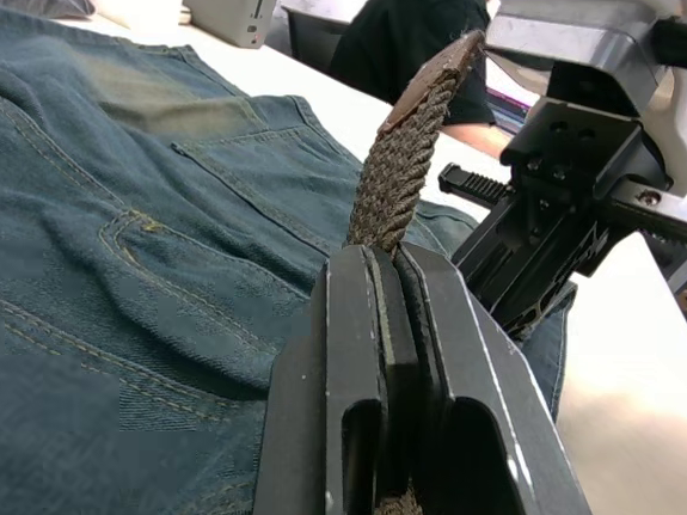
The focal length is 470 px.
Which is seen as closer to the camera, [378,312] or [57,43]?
[378,312]

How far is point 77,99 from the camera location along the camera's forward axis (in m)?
0.296

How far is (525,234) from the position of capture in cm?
16.2

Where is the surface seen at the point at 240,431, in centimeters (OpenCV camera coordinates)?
(-3.5, 6.0, 16.1)

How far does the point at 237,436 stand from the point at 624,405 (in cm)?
26.3

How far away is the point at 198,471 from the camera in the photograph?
0.477 ft

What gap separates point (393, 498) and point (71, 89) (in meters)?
0.332

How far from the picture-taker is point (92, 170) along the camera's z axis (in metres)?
0.259

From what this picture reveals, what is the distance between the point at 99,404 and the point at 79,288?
5.7 centimetres

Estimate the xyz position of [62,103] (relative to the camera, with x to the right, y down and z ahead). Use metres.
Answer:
(-0.173, -0.095, 0.287)

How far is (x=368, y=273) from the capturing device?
0.077 metres

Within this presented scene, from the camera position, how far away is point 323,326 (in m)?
0.067

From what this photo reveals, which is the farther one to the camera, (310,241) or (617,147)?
(310,241)

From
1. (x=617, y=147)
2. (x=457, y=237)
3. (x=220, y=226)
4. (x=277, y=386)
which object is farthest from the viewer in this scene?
(x=457, y=237)

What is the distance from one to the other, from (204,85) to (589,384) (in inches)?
17.28

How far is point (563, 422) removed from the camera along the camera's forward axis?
265 mm

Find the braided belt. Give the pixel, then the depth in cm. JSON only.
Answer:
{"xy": [399, 170], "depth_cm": 10.7}

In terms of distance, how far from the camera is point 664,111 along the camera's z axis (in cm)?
15.3
